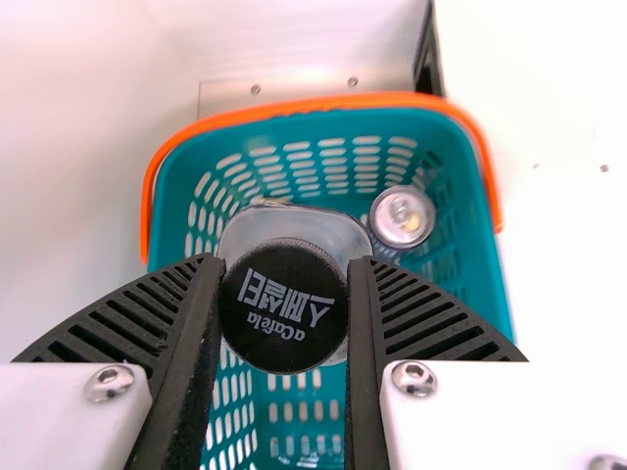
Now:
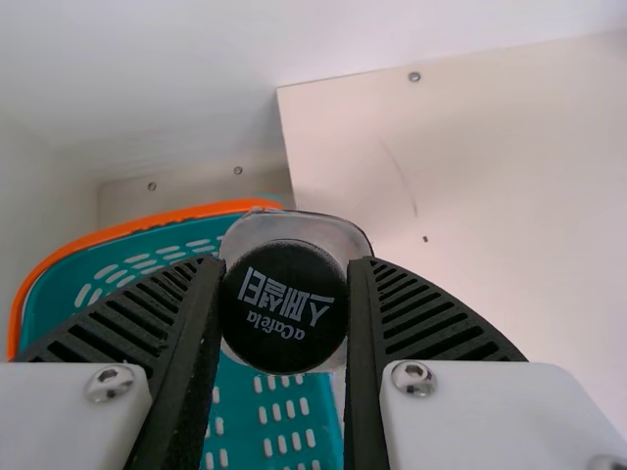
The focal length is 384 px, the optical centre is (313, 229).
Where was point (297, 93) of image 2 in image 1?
out of view
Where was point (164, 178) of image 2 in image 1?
[269, 82]
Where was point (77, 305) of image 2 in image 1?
[197, 194]
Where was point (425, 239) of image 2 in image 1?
[604, 168]
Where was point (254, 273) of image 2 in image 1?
moved
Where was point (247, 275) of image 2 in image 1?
moved
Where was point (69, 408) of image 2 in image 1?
on the gripper
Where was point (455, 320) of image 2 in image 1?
on the gripper
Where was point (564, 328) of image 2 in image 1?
out of view
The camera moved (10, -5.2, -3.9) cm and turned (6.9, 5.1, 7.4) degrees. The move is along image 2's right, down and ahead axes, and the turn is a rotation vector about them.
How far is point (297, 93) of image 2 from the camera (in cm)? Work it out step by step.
Match in image 1: out of view, so can't triangulate
Depth by eye ≈ 46.6 cm
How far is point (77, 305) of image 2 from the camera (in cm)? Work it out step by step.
Match in image 1: (197, 194)
Lens distortion: small
Without the rotation = (197, 194) rotated by (-6.9, -5.1, -7.4) degrees = (158, 258)
Disparity in x = 158 − 77 = 81 px
Pixels from centre = 158 − 313 = -155 px
Depth = (focal length × move right − pixels from centre × move ahead) ÷ disparity = (384 × 10 − (-155) × (-3.9)) ÷ 81 = (3840 − 604.5) ÷ 81 = 3235.5 ÷ 81 = 39.9 cm
